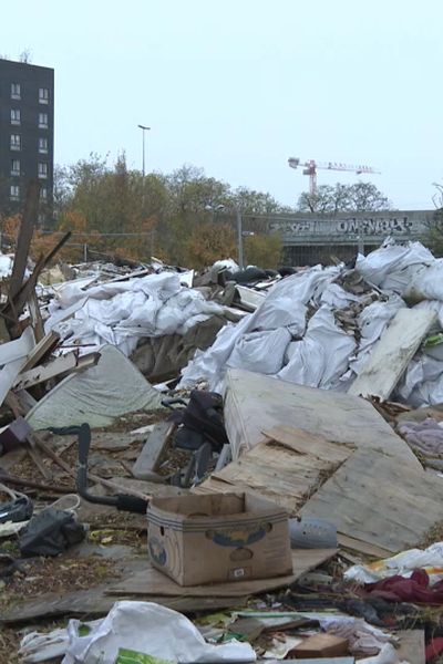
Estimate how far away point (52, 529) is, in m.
4.918
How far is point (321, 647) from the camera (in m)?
3.268
